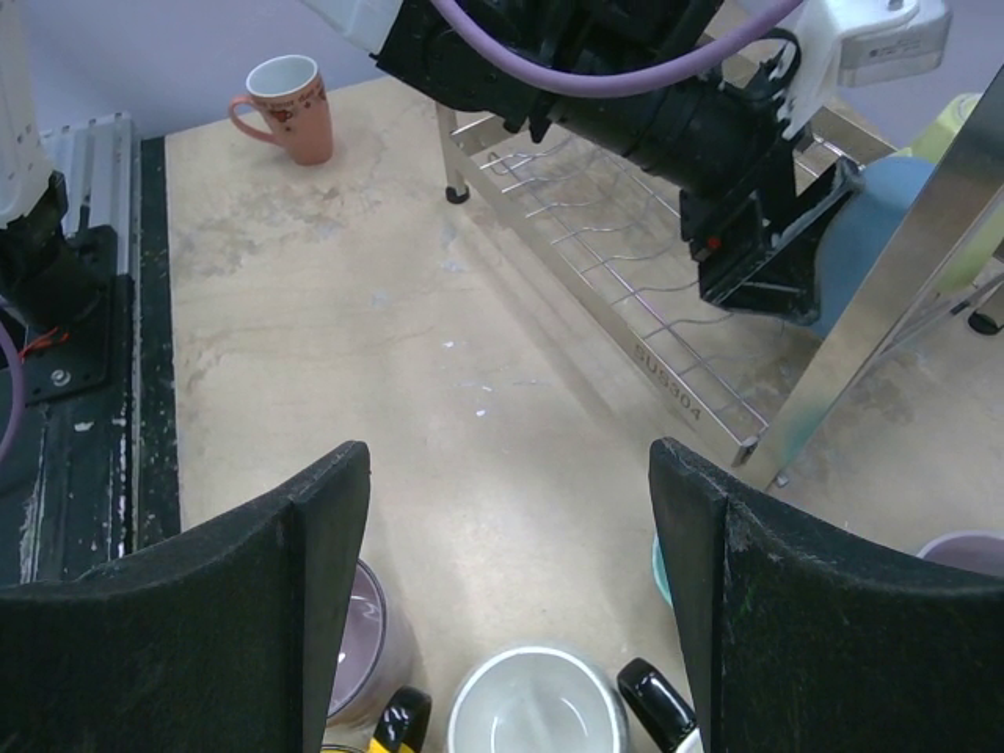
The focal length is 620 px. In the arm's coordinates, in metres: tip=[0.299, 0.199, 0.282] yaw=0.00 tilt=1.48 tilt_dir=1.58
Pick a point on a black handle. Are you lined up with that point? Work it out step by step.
Black handle: pixel (667, 717)
Where the gripper would land if lowered vertically: (546, 657)
Offset right in the picture ≈ 0.055 m
Offset up in the picture ≈ -0.042 m
Picture right, in the arm's axes = (cos(yaw), sin(yaw)) = (cos(0.00), sin(0.00)) = (1.000, 0.000)
Picture up, in the arm's axes = (-sin(yaw), cos(yaw)) = (0.000, 1.000)
Move = offset right · picture right + offset up · picture up = 0.055 · (1.000, 0.000) + (-0.042) · (0.000, 1.000) = (0.055, -0.042) m
Goal = tip + move = (0.299, 0.199) + (0.055, -0.042) = (0.354, 0.157) m
Length of the move = √(0.055² + (-0.042)²) = 0.069 m
Lined up (within 0.02 m)? 0.069 ≥ 0.02, so no
